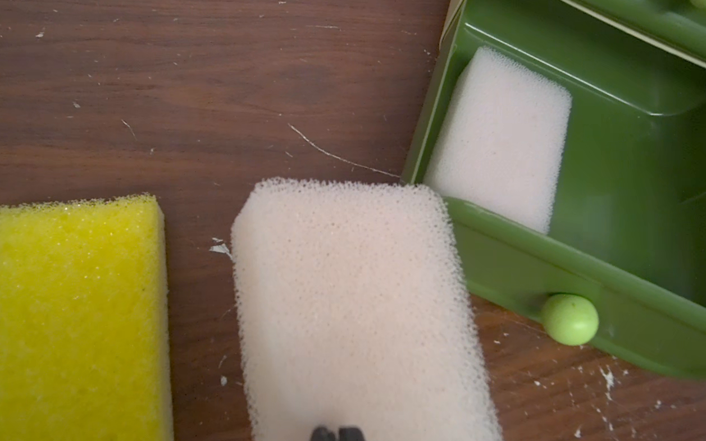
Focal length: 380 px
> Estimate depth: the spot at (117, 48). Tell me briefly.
Somewhere near 22.6 cm.
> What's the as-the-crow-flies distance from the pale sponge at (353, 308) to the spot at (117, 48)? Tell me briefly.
Around 22.4 cm.
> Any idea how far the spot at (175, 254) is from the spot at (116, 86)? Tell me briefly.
Estimated: 10.6 cm.
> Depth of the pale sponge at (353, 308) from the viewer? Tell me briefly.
Depth: 11.2 cm.
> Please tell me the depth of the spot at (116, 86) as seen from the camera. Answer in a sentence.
That's 21.6 cm.
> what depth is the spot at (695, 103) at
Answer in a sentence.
I'd say 28.5 cm.
